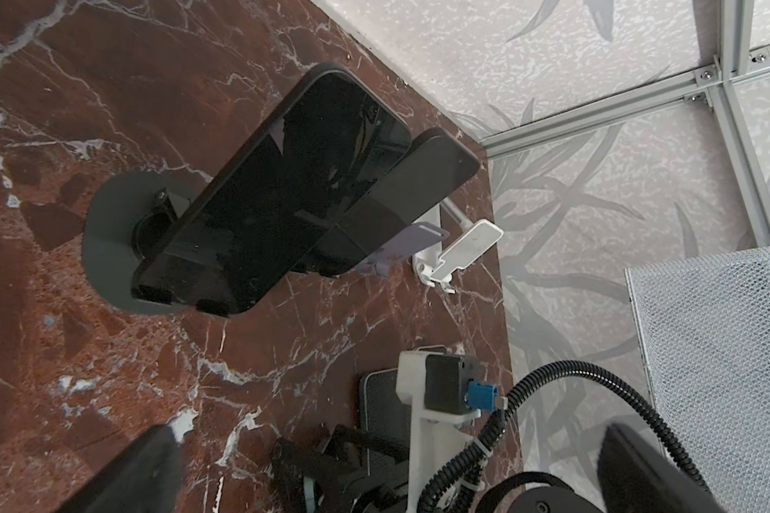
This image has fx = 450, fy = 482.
To push the dark round-based stand at 121,212 off the farther of the photo's left and right edges, which side of it do I poke, right or left?
Answer: Left.
If the dark round-based stand at 121,212 gets towed away from the middle of the image, which side goes last, right or left?
Answer: Right.
